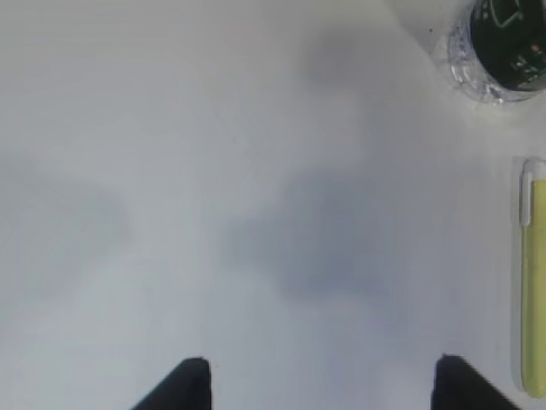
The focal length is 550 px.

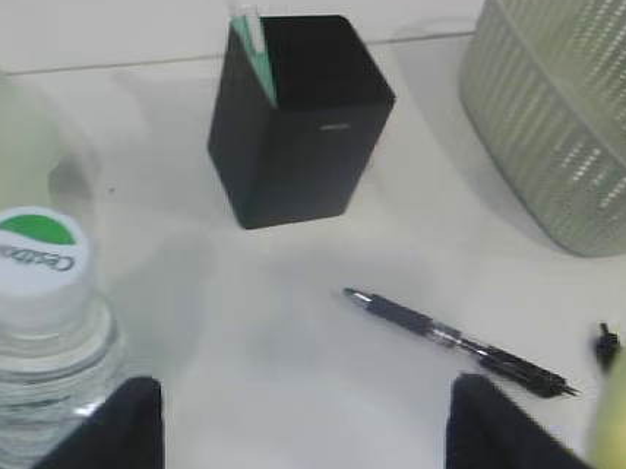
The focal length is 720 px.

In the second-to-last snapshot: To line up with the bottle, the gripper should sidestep right.
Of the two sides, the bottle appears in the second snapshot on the left.
